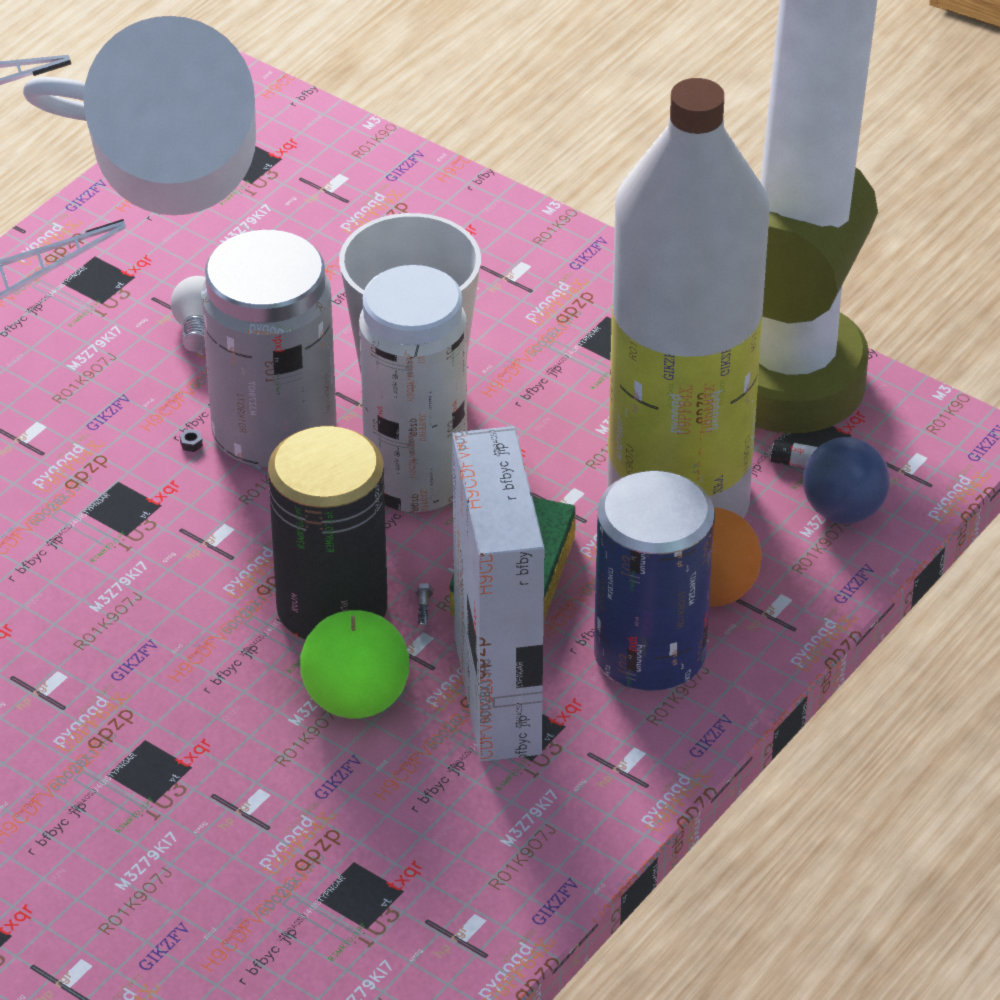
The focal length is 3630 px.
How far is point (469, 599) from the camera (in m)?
2.04
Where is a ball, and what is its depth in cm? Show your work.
Pixel: (846, 480)
Edges: (815, 510), (876, 449)
Span in the image = sqrt((876 - 815)^2 + (510 - 449)^2) = 86 px
Real span: about 5.2 cm
Depth = focal length * real span / span in the image = 3630 * 5.2 / 86 = 219.5 cm
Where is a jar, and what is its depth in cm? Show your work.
Pixel: (267, 342)
Edges: (206, 353), (332, 343)
Span in the image = sqrt((332 - 206)^2 + (353 - 343)^2) = 126 px
Real span: about 7.6 cm
Depth = focal length * real span / span in the image = 3630 * 7.6 / 126 = 219.0 cm
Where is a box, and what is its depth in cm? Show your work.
Pixel: (498, 592)
Edges: (497, 428), (501, 758)
Span in the image = sqrt((501 - 497)^2 + (758 - 428)^2) = 330 px
Real span: about 19.3 cm
Depth = focal length * real span / span in the image = 3630 * 19.3 / 330 = 212.3 cm
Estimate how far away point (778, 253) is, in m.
2.18
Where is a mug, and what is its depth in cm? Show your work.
Pixel: (163, 113)
Edges: (99, 166), (228, 40)
Span in the image = sqrt((228 - 99)^2 + (166 - 40)^2) = 180 px
Real span: about 9.9 cm
Depth = focal length * real span / span in the image = 3630 * 9.9 / 180 = 199.7 cm
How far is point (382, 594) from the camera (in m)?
2.14
